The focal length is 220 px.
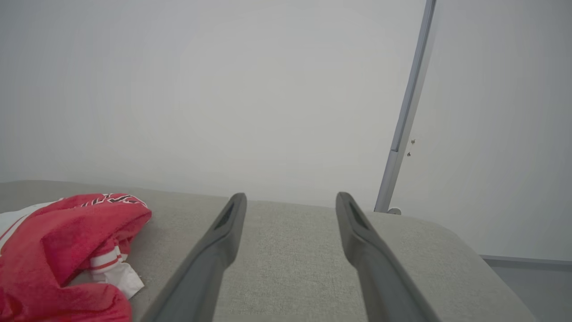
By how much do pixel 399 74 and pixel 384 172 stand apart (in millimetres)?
260

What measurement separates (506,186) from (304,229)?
65.8cm

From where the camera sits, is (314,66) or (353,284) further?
(314,66)

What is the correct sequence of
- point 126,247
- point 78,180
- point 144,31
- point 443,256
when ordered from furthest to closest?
point 78,180
point 144,31
point 443,256
point 126,247

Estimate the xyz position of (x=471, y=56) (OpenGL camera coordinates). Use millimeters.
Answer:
(450, 249, -516)

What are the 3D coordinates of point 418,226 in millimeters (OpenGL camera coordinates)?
(272, -135, -449)

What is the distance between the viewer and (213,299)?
0.233 feet

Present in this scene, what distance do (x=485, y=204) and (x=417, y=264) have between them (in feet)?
1.690

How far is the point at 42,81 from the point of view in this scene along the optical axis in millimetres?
553

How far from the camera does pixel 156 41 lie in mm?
510

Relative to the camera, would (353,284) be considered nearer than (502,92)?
Yes

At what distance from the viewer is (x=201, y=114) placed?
57.4 centimetres

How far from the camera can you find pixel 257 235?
36.0 cm

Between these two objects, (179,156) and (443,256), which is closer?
(443,256)

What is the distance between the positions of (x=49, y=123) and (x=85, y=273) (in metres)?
0.633

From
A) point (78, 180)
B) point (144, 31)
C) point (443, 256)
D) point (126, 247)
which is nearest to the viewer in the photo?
point (126, 247)

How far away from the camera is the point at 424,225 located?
45.8 centimetres

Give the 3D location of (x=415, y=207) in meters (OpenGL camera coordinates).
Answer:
(0.399, -0.146, -0.671)

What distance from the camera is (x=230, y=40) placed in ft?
1.660

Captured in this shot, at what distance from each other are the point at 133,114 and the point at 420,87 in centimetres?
73.8

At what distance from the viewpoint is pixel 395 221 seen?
1.484ft

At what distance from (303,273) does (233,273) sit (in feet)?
0.301

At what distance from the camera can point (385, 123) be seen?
0.560m
